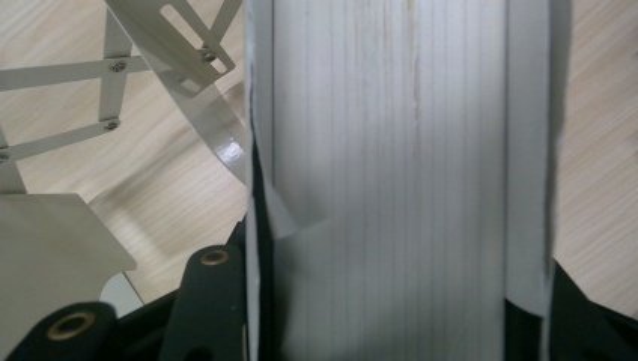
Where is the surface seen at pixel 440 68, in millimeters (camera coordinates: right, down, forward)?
(23, -22, 62)

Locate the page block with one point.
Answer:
(391, 181)

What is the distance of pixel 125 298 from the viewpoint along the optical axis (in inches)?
10.72

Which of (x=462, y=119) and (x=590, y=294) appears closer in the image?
(x=462, y=119)

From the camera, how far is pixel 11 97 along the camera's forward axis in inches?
10.63

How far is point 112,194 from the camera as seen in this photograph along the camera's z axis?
0.892 feet

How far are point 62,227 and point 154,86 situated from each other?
129 mm

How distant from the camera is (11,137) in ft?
0.89

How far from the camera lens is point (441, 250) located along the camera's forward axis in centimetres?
6.4

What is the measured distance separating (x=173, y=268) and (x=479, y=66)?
0.28m

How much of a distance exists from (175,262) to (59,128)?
14.8 cm

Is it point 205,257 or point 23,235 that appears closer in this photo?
point 205,257

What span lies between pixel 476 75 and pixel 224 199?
241 millimetres

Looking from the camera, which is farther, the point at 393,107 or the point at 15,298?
the point at 15,298

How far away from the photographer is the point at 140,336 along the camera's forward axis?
64 mm

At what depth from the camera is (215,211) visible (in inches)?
10.78

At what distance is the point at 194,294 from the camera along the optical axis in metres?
0.06

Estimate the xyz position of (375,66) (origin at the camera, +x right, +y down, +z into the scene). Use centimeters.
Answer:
(1.1, -2.2, 6.3)
